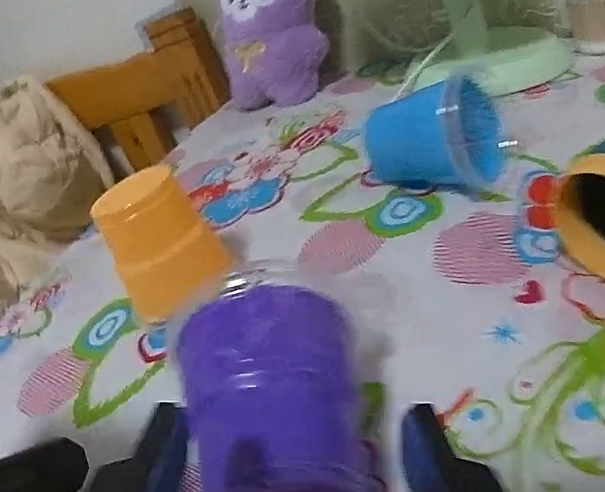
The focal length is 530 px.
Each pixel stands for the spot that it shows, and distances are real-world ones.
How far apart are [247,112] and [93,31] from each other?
1.164 feet

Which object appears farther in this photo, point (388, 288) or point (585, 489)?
point (388, 288)

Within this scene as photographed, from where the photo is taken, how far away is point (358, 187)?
1.222 feet

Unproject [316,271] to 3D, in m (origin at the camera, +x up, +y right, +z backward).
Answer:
(-0.015, 0.008, -0.305)

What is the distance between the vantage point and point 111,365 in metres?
0.300

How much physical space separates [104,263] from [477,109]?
0.312m

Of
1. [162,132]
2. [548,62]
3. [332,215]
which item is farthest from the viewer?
[162,132]

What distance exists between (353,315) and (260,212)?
15.6 cm

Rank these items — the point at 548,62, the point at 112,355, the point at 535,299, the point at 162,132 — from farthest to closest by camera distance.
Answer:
the point at 162,132, the point at 548,62, the point at 112,355, the point at 535,299

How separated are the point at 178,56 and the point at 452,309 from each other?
0.583 m

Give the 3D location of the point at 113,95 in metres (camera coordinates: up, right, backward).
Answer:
(0.241, -0.296, -0.783)

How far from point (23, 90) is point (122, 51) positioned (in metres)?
0.199

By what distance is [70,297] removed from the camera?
15.49 inches

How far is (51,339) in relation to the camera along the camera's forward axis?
35.1 centimetres

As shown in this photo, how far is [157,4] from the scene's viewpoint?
70.4 cm

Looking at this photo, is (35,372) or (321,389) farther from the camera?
(35,372)

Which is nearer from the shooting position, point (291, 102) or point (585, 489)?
point (585, 489)

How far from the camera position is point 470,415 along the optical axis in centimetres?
18.9

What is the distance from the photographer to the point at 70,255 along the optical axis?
46.6cm

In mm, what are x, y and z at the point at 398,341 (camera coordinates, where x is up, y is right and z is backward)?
(-43, 44, -237)

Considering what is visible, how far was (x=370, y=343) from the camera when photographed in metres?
0.242

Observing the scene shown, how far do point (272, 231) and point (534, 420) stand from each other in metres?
0.229

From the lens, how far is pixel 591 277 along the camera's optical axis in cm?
22.4
